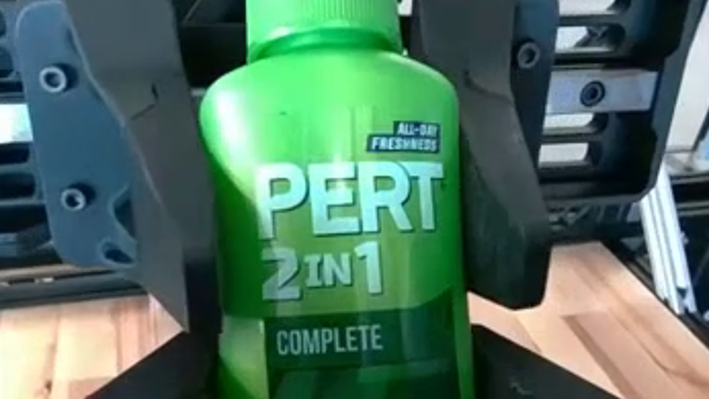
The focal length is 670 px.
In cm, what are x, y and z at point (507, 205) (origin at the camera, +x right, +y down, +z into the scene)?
(2.1, 0.1, 9.8)

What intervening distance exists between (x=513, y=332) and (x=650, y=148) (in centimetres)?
39.3

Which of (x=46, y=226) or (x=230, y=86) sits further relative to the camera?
(x=46, y=226)

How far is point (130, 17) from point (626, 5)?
115 millimetres

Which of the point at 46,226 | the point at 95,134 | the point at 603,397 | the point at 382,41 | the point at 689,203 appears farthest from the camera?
the point at 689,203

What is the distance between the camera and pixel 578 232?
661 millimetres

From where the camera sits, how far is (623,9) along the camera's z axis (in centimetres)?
16.8

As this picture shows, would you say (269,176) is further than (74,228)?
No

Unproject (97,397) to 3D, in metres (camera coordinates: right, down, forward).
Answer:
(-0.030, 0.023, 0.072)

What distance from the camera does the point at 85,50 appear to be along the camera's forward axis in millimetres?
120

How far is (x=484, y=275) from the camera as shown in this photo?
100mm

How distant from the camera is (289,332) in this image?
0.086m

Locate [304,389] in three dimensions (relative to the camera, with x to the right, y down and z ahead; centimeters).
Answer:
(-0.7, 2.5, 8.5)

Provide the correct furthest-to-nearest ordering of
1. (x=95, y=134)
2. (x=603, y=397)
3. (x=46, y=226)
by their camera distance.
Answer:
1. (x=46, y=226)
2. (x=95, y=134)
3. (x=603, y=397)

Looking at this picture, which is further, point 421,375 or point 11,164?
point 11,164

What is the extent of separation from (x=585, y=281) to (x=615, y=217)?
3.21 inches

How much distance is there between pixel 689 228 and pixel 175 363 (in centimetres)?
69.2

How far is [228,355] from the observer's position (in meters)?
0.089

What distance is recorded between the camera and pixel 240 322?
0.088 metres

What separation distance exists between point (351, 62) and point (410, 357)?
0.132 ft

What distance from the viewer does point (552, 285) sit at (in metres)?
0.603

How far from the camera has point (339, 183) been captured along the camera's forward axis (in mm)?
88

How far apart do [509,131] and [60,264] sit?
1.703 feet
